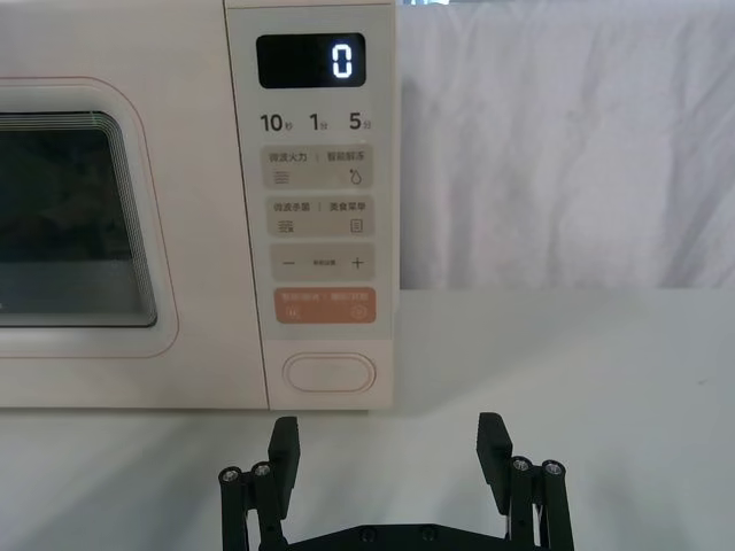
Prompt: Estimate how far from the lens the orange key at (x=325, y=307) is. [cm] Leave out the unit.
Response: 26.4

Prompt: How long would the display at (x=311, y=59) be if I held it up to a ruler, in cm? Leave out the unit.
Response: 5.2

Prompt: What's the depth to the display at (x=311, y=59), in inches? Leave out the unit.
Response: 8.5

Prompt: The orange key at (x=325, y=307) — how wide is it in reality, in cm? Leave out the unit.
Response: 2.2

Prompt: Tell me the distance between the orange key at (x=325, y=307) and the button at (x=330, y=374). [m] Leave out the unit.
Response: 0.047

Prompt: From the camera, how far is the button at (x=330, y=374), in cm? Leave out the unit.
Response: 28.2

